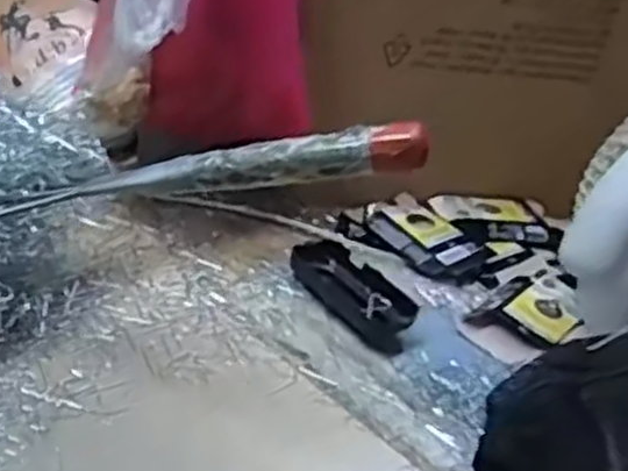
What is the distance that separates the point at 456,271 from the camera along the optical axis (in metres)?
0.76

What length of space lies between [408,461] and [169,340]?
18.2 centimetres

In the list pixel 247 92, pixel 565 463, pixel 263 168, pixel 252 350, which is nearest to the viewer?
pixel 263 168

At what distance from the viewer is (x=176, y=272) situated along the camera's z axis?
0.68m

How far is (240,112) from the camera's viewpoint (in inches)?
27.86

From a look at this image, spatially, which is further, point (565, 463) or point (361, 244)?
point (361, 244)

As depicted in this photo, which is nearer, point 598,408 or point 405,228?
point 598,408

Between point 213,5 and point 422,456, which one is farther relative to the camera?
point 213,5

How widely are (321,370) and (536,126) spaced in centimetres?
40.4

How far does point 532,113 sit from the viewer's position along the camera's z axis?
0.87 metres

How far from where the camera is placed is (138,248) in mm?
704

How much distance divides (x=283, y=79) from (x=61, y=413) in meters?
0.32

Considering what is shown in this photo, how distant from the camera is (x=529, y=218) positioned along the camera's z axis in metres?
0.84

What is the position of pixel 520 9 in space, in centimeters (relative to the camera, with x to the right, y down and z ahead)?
(17.5, -19.8, 79.9)

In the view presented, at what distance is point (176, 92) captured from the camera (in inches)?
27.74

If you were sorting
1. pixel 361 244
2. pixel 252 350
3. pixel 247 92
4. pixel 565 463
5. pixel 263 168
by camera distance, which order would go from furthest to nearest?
pixel 361 244
pixel 247 92
pixel 252 350
pixel 565 463
pixel 263 168

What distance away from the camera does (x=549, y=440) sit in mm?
550

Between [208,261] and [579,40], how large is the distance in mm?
389

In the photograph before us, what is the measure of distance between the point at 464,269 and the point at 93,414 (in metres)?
0.38

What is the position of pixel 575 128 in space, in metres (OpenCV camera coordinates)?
(0.250, -0.105, 0.905)

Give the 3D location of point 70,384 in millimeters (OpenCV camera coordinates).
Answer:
(-161, 100, 543)

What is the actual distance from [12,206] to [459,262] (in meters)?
0.40

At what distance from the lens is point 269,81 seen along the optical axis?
2.251 ft
